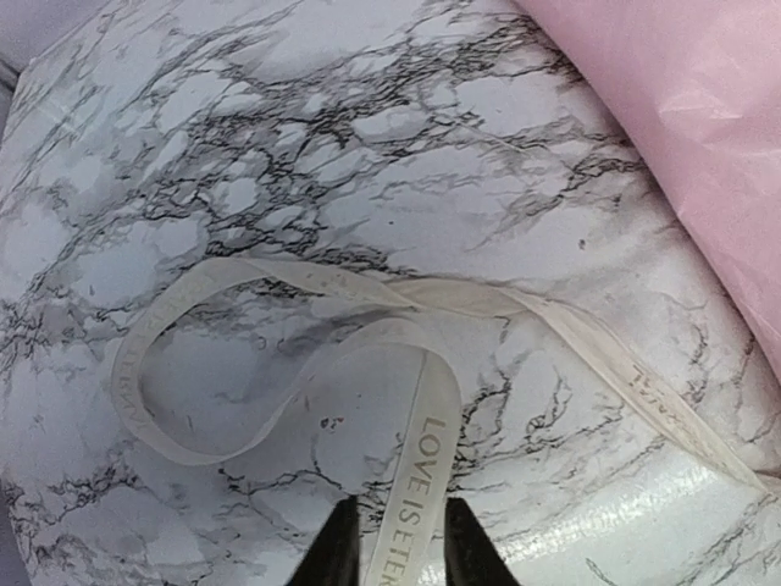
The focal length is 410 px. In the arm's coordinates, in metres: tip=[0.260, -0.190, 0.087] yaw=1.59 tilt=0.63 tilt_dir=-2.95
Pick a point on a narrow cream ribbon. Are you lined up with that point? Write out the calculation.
Narrow cream ribbon: at (421, 476)
Where the gripper would land if lowered vertically: (426, 456)
Offset right in the image ≈ -0.002 m
Offset up in the image ≈ -0.009 m
Image right, in the arm's axes = (cos(yaw), sin(yaw)) = (cos(1.59), sin(1.59)) = (-0.019, 1.000)
Image up, in the arm's axes = (-sin(yaw), cos(yaw)) = (-1.000, -0.019)
Move = offset right × image right + offset up × image up = -0.002 × (-0.019, 1.000) + (-0.009) × (-1.000, -0.019) = (0.009, -0.002) m
New position = tip + move = (0.260, -0.190) + (0.009, -0.002) = (0.269, -0.192) m
Distance to move = √(0.009² + (-0.002)²) = 0.009 m
Lined up (within 0.02 m)? 0.009 < 0.02, so yes
